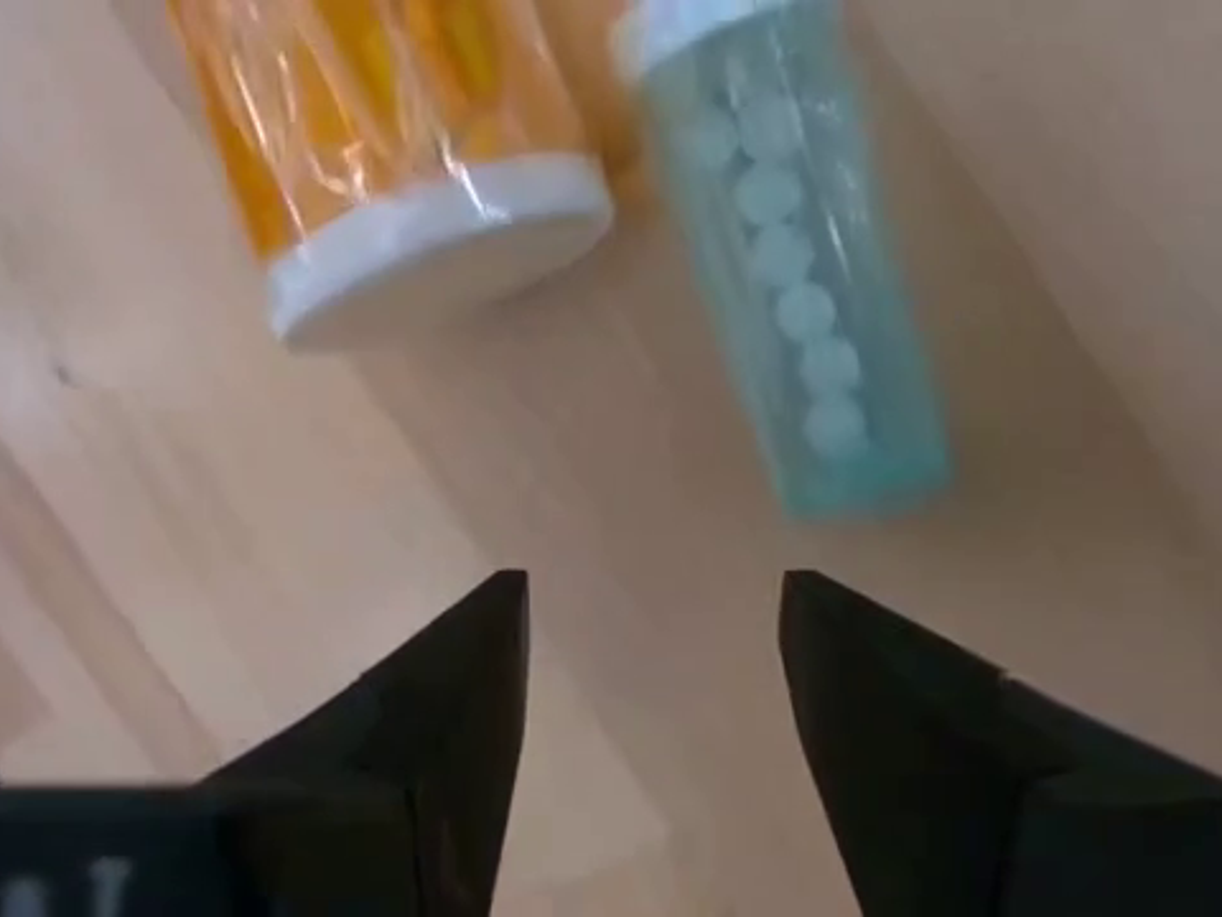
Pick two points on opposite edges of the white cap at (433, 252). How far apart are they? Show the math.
Real span ≈ 4.3 cm
Opposite edges: (269, 308), (607, 193)
Apparent span = sqrt((607 - 269)^2 + (308 - 193)^2) = 357 px
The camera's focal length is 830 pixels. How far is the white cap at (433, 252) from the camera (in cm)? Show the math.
Distance = focal length * real span / apparent span = 830 * 4.3 / 357 = 10.0 cm
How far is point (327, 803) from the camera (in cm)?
4.4
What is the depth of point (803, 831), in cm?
14.3
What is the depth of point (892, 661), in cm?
7.5
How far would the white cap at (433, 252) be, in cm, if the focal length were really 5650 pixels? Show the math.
Distance = focal length * real span / apparent span = 5650 * 4.3 / 357 = 68.1 cm
